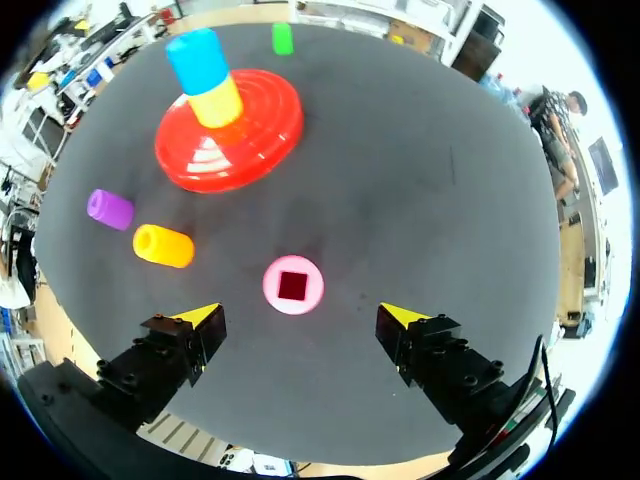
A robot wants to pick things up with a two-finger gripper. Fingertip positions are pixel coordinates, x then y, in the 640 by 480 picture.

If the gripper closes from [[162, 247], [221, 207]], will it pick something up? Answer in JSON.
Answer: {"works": false, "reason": "finger_hits_object"}

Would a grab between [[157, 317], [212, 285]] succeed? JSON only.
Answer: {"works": false, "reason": "misses"}

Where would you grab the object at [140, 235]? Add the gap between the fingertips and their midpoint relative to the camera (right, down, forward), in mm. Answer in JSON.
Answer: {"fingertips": [[163, 276], [175, 218]], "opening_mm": 52, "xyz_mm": [-120, 12, 153]}

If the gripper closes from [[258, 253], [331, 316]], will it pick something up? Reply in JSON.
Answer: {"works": true}

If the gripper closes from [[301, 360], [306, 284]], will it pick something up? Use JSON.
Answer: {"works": false, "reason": "finger_hits_object"}

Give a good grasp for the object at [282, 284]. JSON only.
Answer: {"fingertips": [[275, 250], [316, 316]]}

